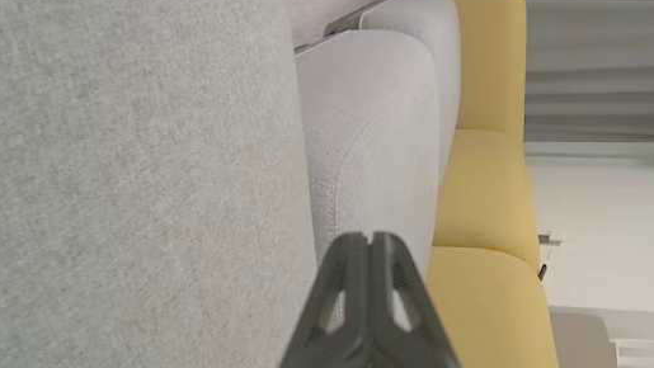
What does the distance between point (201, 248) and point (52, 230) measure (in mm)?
78

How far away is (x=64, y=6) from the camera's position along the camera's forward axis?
161 millimetres

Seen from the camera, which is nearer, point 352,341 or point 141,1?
point 352,341

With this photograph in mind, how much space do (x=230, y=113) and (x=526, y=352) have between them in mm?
1195

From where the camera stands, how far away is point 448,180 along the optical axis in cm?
218.2

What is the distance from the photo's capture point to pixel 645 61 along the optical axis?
3.35 metres

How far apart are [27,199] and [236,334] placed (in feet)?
0.43

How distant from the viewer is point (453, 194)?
2043mm

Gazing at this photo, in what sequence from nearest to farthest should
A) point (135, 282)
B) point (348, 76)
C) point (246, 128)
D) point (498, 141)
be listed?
point (135, 282)
point (246, 128)
point (348, 76)
point (498, 141)

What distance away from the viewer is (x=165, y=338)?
0.679ft

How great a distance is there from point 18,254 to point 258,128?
0.517ft

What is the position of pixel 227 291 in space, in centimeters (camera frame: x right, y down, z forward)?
(-4.0, 4.3, 25.2)

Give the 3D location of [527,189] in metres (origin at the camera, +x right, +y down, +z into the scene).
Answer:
(0.728, 0.021, 2.216)

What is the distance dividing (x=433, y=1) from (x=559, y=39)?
1.43m

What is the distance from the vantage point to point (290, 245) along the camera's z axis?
343 mm

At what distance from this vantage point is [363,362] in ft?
0.25

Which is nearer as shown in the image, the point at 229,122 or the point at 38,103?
the point at 38,103

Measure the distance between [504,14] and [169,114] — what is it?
2.79 metres

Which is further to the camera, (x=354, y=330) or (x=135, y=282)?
(x=135, y=282)

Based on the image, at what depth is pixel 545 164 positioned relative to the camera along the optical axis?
10.668 feet

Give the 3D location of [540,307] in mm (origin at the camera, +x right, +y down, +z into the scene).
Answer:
(535, 311, 1520)

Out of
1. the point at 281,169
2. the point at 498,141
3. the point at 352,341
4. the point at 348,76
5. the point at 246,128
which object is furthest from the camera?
the point at 498,141

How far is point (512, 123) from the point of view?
2.77m
